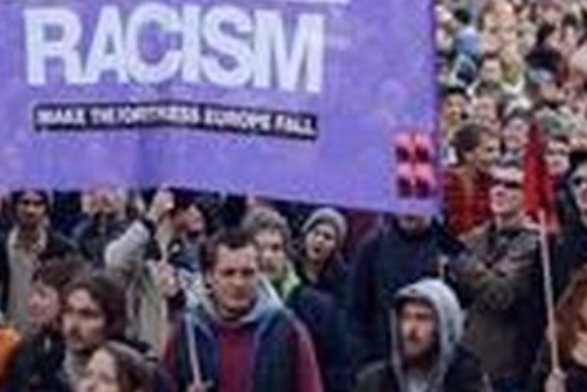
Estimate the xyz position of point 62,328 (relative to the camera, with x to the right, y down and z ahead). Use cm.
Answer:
(-68, 39, 1389)

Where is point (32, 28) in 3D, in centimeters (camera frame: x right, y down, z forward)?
(-77, -49, 1408)

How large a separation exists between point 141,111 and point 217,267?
1.65 feet

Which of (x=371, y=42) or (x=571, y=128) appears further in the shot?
(x=571, y=128)

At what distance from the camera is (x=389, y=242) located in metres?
17.0

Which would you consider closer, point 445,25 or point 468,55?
point 468,55

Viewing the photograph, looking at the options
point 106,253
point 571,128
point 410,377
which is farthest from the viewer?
point 571,128

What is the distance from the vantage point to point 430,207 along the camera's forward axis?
1379cm

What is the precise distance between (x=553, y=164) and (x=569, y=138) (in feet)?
0.77

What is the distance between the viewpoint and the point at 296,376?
13644mm

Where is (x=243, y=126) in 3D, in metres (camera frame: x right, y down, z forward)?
(-0.14, -0.20, 13.77)

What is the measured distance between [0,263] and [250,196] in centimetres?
329

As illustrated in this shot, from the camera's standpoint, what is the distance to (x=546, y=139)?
60.8ft

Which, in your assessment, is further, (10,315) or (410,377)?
(10,315)

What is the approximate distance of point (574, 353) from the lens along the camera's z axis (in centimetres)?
1377

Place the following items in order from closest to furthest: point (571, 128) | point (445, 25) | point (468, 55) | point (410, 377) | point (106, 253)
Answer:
1. point (410, 377)
2. point (106, 253)
3. point (571, 128)
4. point (468, 55)
5. point (445, 25)

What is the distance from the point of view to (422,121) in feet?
45.0

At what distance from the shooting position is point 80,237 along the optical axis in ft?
59.3

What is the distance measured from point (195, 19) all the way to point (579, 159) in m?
3.75

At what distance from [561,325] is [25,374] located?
158 cm

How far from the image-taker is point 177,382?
13.8 m

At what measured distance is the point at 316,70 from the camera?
13781 millimetres

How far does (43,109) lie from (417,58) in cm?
114
